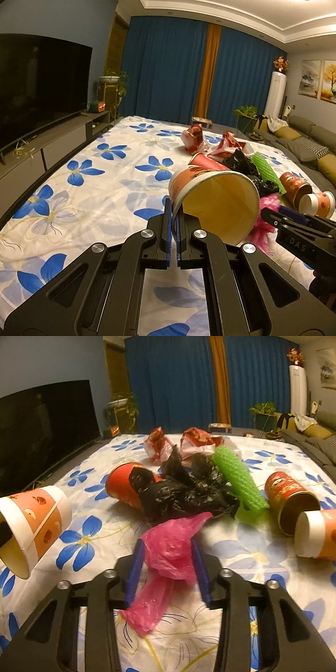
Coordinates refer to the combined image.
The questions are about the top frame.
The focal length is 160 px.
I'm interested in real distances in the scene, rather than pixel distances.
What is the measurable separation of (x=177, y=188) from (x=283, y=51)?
169.86 inches

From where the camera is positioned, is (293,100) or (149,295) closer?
(149,295)

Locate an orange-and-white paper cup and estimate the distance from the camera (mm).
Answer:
(214, 199), 154 mm

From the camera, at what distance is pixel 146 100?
3132 mm

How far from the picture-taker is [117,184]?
0.932 feet

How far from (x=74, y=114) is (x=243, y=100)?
3.200 meters

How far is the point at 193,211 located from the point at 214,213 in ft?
0.072

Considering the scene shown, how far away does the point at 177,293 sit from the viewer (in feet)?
0.426

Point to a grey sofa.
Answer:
[317,145]

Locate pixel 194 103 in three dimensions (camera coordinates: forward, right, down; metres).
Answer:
(3.095, 0.558, -1.355)

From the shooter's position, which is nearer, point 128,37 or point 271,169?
point 271,169

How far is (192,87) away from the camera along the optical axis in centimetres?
292.4

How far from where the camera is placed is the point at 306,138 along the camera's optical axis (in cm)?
169.5

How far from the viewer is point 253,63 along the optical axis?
97.17 inches

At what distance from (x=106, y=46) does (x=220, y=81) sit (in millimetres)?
2331

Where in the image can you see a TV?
(31, 90)

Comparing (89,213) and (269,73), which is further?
(269,73)

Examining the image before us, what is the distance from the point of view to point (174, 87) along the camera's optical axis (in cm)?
295.8

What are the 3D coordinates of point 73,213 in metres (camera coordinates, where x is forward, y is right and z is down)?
(0.202, -0.146, 0.070)

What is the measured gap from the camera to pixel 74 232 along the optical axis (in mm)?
174
